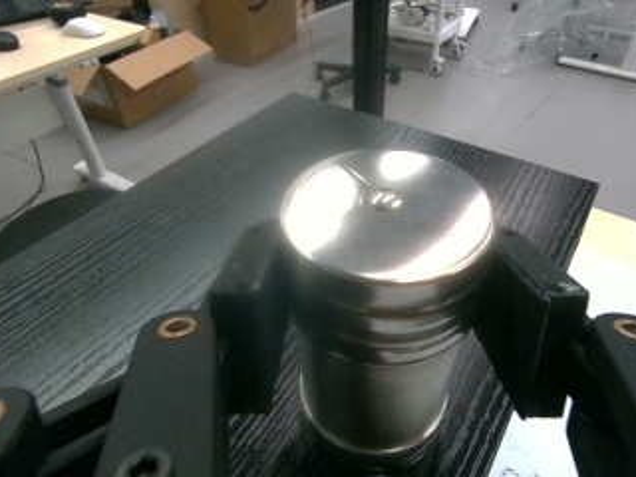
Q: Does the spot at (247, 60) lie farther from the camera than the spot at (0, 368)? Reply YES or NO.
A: YES
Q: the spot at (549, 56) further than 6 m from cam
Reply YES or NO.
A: NO
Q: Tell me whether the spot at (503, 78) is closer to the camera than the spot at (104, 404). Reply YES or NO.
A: NO
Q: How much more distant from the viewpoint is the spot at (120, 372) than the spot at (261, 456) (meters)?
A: 0.024
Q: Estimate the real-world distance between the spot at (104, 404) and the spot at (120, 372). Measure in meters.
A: 0.086
